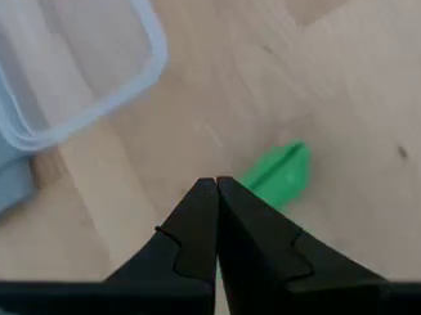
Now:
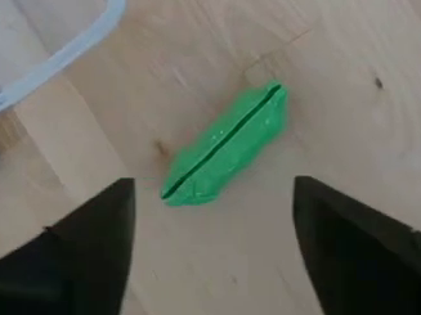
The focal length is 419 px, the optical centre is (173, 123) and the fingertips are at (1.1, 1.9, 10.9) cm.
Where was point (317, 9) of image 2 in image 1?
[343, 79]
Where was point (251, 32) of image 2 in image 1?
[281, 96]
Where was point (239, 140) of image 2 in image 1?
[263, 193]
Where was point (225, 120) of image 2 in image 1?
[250, 173]
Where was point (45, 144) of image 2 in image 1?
[82, 185]
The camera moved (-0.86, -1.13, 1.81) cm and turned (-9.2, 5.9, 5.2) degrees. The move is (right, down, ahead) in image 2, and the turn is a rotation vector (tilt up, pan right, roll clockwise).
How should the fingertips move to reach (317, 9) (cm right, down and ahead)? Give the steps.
In image 1: (343, 79)
Lens distortion: small
Corrected for the turn = (343, 79) rotated by (9.2, -5.9, -5.2) degrees = (292, -1)
Shift in x = 292 - 317 = -25 px
Pixels from centre = 292 - 173 = 119 px
Depth = (focal length · move right - pixels from centre · move ahead) / shift = (419 · (-0.86) - 119 · 1.81) / (-25) = (-360.34 - 215.39) / (-25) = -575.73 / (-25) = 23.0 cm
Right of the camera = (x - centre x) · depth / focal length = (317 - 173) · 23.0 / 419 = 7.9 cm
Down from the camera = (y - centre y) · depth / focal length = (9 - 123) · 23.0 / 419 = -6.3 cm
From the fingertips = (right, down, depth) - fingertips = (7.9, -6.3, 23.0) - (1.1, 1.9, 10.9) = (6.8, -8.2, 12.1) cm
Between the fingers? no
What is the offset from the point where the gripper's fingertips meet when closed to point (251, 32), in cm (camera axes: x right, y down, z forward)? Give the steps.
In image 1: (281, 96)
Lens distortion: small
Corrected for the turn = (281, 96) rotated by (9.2, -5.9, -5.2) degrees = (232, 21)
Shift in x = 232 - 251 = -19 px
Pixels from centre = 232 - 173 = 59 px
Depth = (focal length · move right - pixels from centre · move ahead) / shift = (419 · (-0.86) - 59 · 1.81) / (-19) = (-360.34 - 106.79) / (-19) = -467.13 / (-19) = 24.6 cm
Right of the camera = (x - centre x) · depth / focal length = (251 - 173) · 24.6 / 419 = 4.6 cm
Down from the camera = (y - centre y) · depth / focal length = (32 - 123) · 24.6 / 419 = -5.3 cm
From the fingertips = (right, down, depth) - fingertips = (4.6, -5.3, 24.6) - (1.1, 1.9, 10.9) = (3.5, -7.2, 13.7) cm
Between the fingers? no
